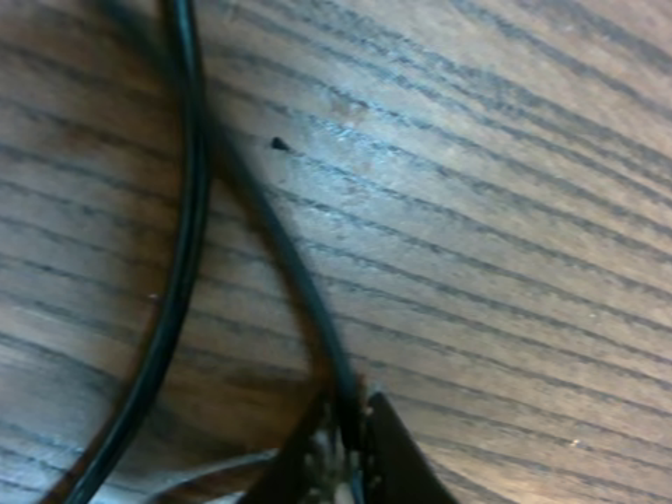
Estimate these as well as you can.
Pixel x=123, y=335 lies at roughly 3.3 inches from the camera.
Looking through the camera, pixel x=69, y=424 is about 3.3 inches away.
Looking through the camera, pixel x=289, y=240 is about 3.5 inches away.
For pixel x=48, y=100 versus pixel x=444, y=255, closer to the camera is pixel x=48, y=100.
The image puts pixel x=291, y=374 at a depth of 3.7 inches.
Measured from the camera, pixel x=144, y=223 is 3.2 inches away.
